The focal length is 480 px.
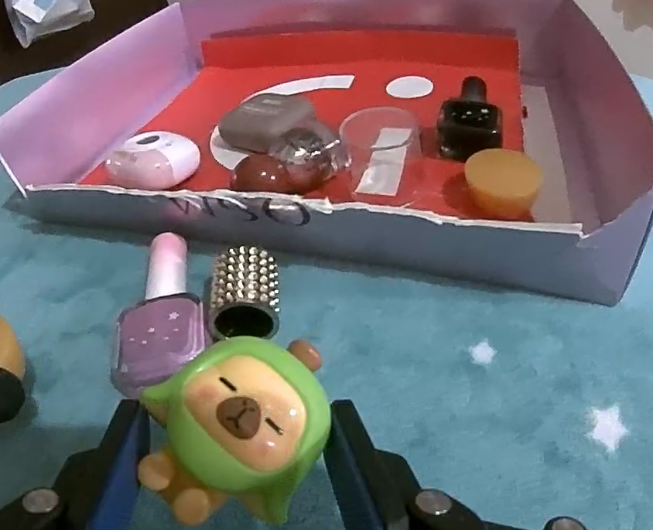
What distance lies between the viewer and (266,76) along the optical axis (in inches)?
13.76

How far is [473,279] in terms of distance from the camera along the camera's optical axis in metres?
0.18

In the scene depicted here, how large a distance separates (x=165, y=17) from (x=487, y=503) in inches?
15.37

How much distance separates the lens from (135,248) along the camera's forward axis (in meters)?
0.22

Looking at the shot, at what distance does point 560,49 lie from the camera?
285 mm

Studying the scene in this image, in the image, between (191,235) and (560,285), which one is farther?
(191,235)

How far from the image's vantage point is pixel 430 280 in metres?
0.19

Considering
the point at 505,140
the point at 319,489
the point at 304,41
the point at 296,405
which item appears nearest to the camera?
the point at 296,405

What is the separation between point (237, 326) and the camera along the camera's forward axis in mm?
175

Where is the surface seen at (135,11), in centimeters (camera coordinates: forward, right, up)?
(114.4, -51.0, 74.4)

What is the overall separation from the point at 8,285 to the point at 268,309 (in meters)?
0.16

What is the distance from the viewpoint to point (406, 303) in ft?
0.59

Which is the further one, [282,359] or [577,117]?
[577,117]

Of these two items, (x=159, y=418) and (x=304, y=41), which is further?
(x=304, y=41)

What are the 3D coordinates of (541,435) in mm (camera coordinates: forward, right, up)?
(136, 72, -53)

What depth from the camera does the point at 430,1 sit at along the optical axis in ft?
0.98

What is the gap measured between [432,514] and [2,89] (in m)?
0.73

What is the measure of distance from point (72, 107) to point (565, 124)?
0.32m

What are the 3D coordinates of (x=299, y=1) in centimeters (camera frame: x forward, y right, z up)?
(32.7, -1.3, 20.3)

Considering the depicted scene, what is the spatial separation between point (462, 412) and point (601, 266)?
73 mm

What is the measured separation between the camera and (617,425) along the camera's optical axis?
0.13 meters

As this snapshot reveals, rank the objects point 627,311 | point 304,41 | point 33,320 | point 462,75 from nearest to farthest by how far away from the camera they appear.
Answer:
point 627,311, point 33,320, point 462,75, point 304,41

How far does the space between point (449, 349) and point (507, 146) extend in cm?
13.6
